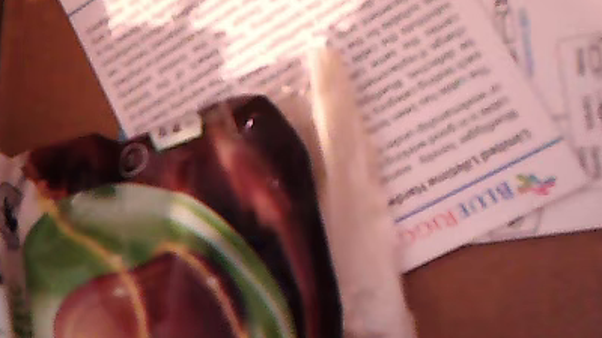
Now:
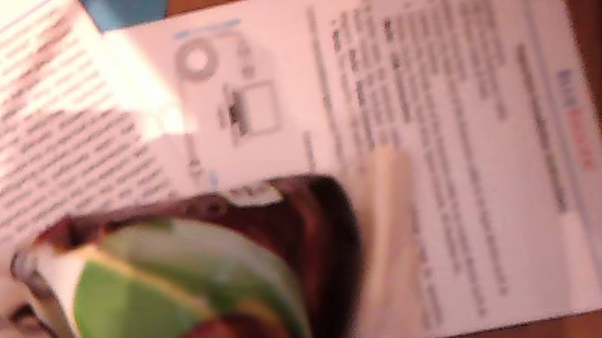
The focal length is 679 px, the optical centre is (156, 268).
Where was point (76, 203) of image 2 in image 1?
[353, 55]
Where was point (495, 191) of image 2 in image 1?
out of view
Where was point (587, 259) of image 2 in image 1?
out of view
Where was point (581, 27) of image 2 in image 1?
out of view
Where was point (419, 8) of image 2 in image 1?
out of view
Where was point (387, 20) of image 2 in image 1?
out of view
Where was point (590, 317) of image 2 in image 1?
out of view
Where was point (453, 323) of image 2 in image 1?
out of view
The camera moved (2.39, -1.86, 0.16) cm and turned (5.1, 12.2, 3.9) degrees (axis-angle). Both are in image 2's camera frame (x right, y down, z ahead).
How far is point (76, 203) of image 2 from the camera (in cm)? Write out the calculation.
Match in image 1: (353, 55)
Lens distortion: small
Corrected for the turn = (353, 55) rotated by (-5.1, -12.2, -3.9) degrees = (189, 119)
Parallax in x = 189 - 76 = 113 px
Pixels from centre = 189 - 156 = 33 px
Depth = (focal length * move right - pixels from centre * move ahead) / parallax = (679 * 2.39 - 33 * 0.16) / 113 = (1622.81 - 5.28) / 113 = 1617.53 / 113 = 14.3 cm
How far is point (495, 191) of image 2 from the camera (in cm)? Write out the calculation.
Match in image 1: out of view, so can't triangulate
Depth by eye ≈ 14.0 cm
